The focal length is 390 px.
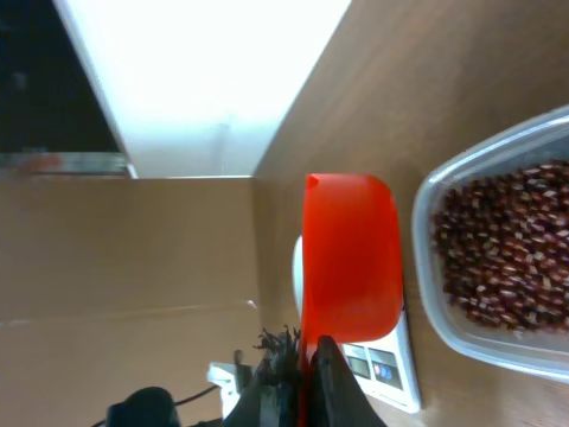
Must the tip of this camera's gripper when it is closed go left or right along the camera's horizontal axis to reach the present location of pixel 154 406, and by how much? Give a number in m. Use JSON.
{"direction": "left", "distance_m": 0.140}

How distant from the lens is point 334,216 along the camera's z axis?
111 mm

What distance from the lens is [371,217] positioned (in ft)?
0.369

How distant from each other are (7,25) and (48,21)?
0.627 ft

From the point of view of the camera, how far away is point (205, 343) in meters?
1.183

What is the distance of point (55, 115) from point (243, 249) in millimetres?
1517

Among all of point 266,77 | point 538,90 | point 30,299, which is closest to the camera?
point 538,90

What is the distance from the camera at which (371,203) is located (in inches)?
4.52

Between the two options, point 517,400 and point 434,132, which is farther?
point 434,132

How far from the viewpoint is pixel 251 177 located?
4.200 feet

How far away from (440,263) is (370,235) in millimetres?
164

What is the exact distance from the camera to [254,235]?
1.271 meters

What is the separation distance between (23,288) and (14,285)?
0.074 ft

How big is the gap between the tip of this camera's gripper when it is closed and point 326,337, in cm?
0.9

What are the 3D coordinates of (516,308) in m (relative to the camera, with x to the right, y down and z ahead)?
(0.133, 0.055, 0.211)

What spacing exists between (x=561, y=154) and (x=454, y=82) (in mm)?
160

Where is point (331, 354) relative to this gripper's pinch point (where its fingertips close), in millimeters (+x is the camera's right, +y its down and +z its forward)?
(3, -5, -15)

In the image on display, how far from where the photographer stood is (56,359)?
1.073 meters

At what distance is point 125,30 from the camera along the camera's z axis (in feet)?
1.940

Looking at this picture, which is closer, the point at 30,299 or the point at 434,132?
the point at 434,132

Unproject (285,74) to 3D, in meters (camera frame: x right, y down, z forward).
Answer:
(0.002, -0.260, 0.718)

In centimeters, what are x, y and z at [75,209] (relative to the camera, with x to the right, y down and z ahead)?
(-62.0, -1.3, 118.4)

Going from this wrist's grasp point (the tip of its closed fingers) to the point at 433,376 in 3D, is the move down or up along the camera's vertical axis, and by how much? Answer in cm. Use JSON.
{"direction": "down", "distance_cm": 12.6}

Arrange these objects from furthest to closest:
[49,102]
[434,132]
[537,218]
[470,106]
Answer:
[49,102] → [434,132] → [470,106] → [537,218]

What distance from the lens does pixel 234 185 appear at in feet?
4.342

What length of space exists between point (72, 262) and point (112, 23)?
792mm
